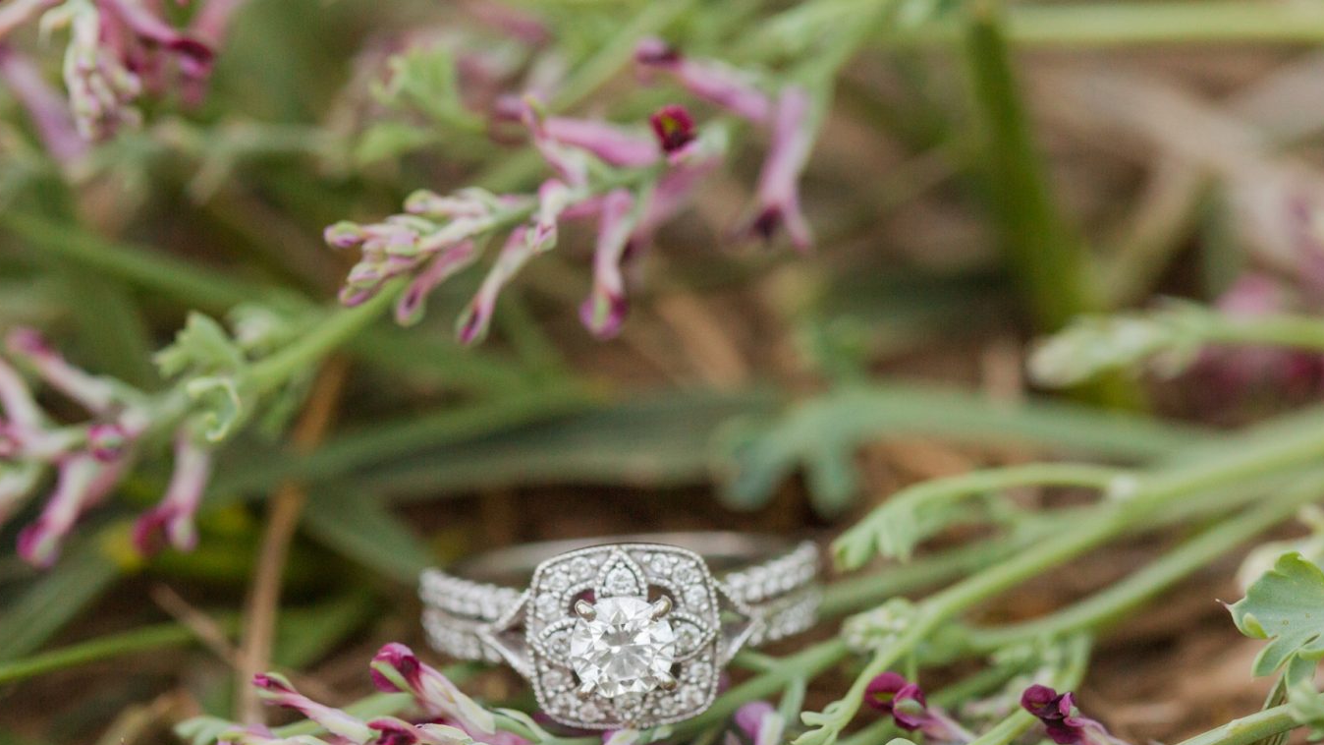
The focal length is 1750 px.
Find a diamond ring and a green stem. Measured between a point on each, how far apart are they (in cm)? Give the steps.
Diamond ring: pixel (624, 617), depth: about 8.8 cm
Green stem: pixel (1130, 513), depth: about 9.9 cm
Gap in the image plane: about 2.8 cm
Depth gap = 9.9 - 8.8 = 1.1 cm
Distance = sqrt(gap in the image plane^2 + depth gap^2) = sqrt(2.8^2 + 1.1^2) = 3.0 cm
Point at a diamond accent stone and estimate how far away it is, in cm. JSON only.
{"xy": [622, 649], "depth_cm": 8.6}
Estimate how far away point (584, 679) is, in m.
0.086
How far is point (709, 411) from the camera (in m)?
0.129
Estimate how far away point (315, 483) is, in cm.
11.9
